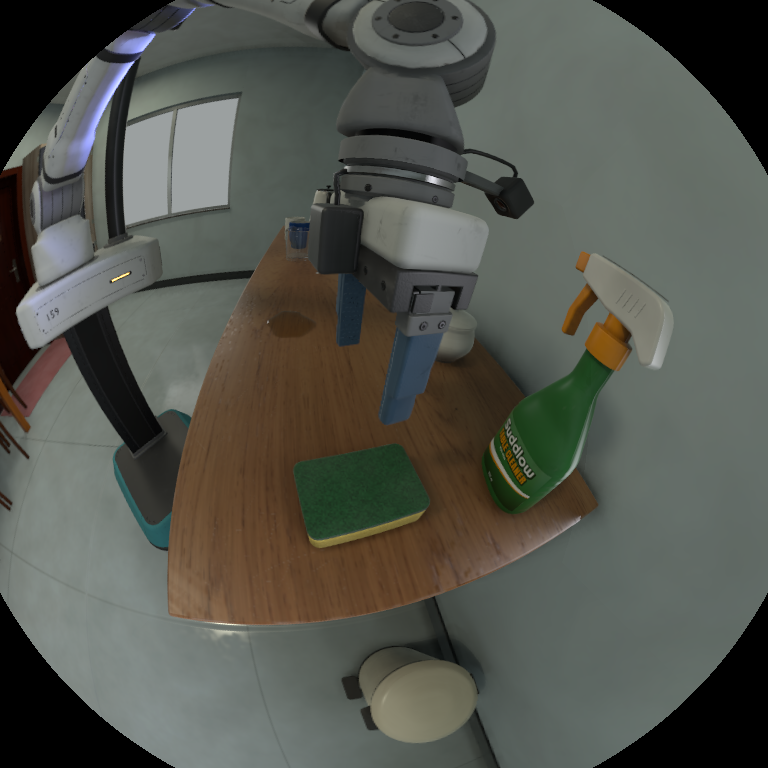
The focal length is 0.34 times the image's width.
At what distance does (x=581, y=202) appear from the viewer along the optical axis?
22.2 centimetres

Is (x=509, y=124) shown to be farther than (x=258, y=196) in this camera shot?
No

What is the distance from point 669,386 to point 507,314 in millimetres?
292

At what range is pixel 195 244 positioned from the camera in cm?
214.2

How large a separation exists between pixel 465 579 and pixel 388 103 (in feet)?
0.994

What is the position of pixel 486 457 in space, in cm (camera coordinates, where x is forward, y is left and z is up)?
(24.5, -10.3, -7.4)

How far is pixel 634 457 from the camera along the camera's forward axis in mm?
197

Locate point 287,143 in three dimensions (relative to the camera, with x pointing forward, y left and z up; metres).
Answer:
(1.746, 0.977, 2.434)

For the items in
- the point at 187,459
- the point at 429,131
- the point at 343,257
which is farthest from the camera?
the point at 187,459

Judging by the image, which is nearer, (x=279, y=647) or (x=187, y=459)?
(x=187, y=459)

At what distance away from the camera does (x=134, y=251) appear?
28.4 centimetres

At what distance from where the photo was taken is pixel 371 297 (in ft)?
1.762

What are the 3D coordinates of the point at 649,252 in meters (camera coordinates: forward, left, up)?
(0.155, -0.291, 0.144)

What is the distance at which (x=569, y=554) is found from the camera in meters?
0.264

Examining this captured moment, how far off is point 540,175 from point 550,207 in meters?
0.065

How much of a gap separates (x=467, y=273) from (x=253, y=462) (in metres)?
0.227

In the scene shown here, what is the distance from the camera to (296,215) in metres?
2.335

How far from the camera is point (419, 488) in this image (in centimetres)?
19.3

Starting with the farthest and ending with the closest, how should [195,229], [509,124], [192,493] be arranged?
[195,229]
[509,124]
[192,493]

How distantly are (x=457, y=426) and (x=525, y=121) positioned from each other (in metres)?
0.536

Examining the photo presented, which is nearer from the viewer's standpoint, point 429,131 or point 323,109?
point 429,131

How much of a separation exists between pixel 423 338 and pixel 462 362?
29.5cm

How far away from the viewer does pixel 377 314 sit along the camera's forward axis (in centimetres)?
47.8
